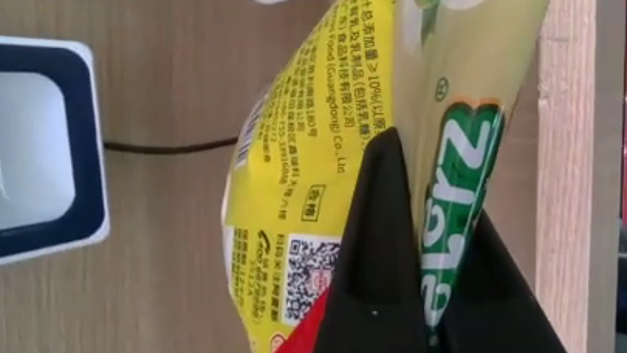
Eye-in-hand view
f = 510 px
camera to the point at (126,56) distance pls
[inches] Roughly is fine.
I'd say 13 inches.

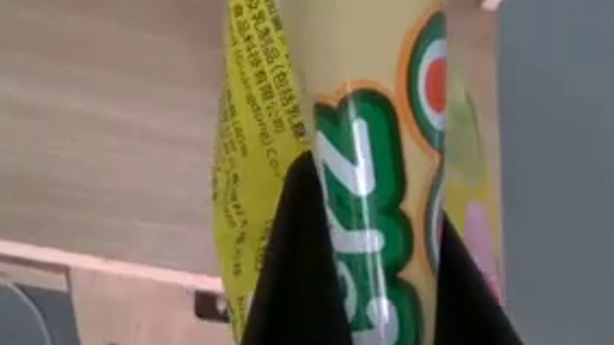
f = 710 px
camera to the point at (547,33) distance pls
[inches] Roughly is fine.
I'd say 64 inches.

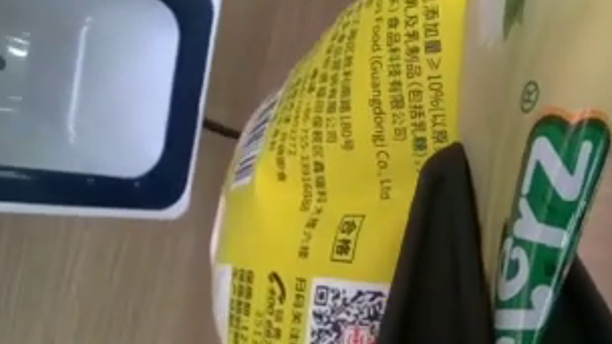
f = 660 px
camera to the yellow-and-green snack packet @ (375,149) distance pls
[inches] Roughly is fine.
I'd say 5 inches.

